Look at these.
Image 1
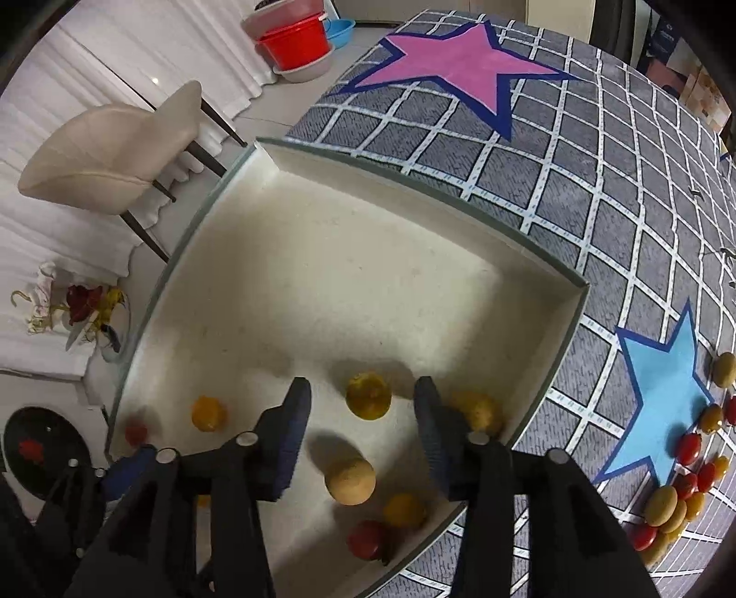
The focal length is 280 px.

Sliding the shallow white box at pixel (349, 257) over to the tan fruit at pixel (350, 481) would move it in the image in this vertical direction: down.
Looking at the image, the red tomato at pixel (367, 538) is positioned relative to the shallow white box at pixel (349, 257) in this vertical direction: down.
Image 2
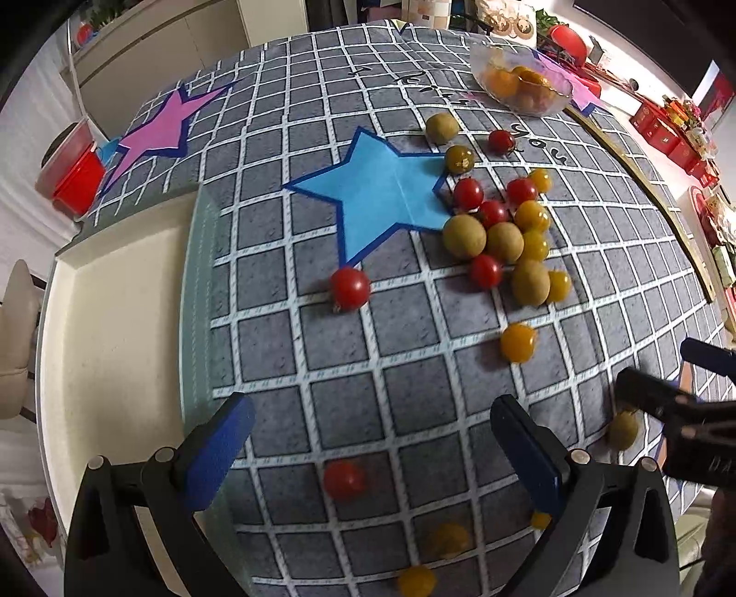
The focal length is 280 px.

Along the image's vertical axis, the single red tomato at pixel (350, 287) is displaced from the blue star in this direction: down.
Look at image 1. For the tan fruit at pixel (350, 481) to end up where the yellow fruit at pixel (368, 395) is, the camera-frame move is 0.8 cm right, 4.0 cm up and 0.9 cm forward.
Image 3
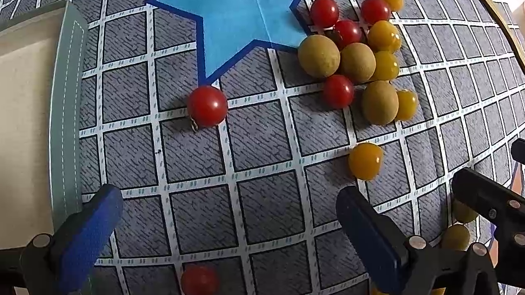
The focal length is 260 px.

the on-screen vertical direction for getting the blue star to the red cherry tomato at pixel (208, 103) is down
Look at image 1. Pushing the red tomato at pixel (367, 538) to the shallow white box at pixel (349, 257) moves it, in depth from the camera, farther
